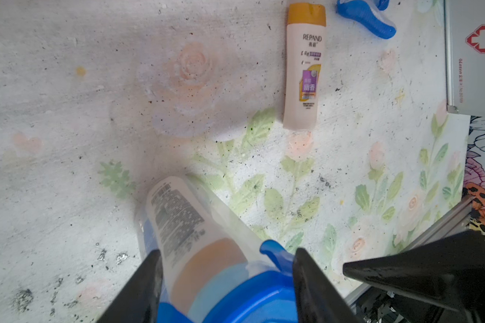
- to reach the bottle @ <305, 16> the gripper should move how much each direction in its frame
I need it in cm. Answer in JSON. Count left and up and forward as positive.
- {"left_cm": -7.3, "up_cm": 6.8, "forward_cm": 19.8}
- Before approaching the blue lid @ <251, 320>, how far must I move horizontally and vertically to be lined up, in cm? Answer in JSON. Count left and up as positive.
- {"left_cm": -0.8, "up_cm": -2.3}
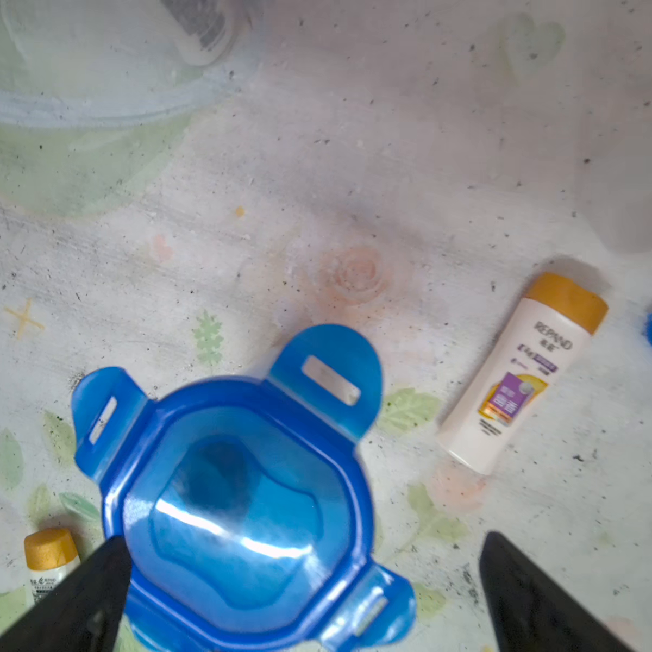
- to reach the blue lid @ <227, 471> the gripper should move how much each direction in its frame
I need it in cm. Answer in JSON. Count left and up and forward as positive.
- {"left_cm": 2.3, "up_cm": 0.6, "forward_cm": 1.9}
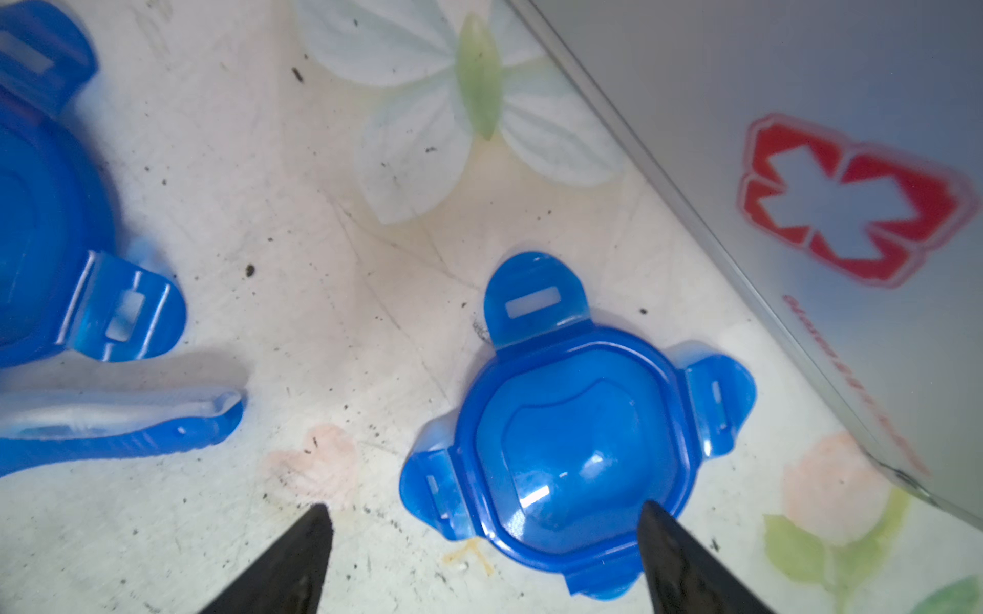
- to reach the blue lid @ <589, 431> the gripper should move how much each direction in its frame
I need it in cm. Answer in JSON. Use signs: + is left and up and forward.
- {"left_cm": -3.6, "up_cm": 0.2, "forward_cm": 2.9}
